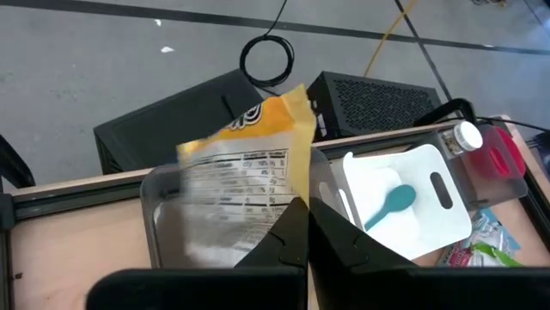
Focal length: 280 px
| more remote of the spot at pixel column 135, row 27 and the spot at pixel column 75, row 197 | The spot at pixel column 135, row 27. |
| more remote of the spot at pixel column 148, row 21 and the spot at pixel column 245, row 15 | The spot at pixel column 245, row 15. |
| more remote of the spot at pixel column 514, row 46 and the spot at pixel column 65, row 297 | The spot at pixel column 514, row 46. |
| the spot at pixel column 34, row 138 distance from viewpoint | 1.04m. |
